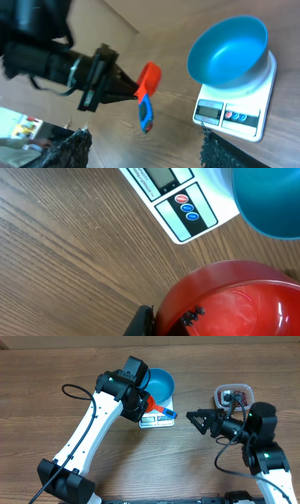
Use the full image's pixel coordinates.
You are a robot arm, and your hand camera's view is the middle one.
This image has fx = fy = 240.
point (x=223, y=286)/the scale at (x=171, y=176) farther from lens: The scale at (x=171, y=176).
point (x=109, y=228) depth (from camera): 11.6 inches.
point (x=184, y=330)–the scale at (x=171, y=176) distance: 8.0 inches.
